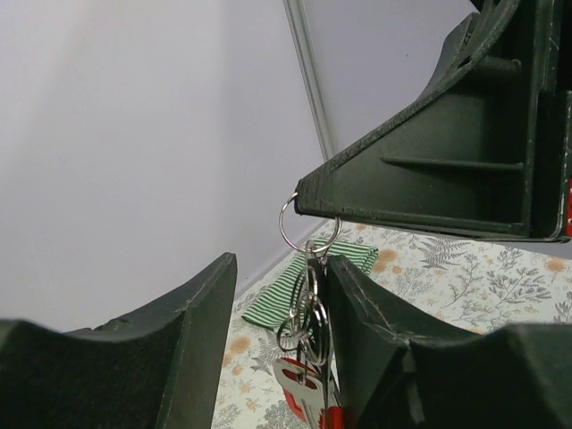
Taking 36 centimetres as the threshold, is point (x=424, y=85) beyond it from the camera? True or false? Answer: true
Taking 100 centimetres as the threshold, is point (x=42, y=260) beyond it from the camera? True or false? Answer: false
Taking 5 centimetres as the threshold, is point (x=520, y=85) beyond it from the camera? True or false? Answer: true
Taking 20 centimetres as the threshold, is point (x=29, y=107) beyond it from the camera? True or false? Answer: true
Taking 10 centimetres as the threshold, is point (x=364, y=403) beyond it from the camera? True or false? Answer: false
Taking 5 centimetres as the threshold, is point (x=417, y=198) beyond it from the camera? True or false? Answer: true
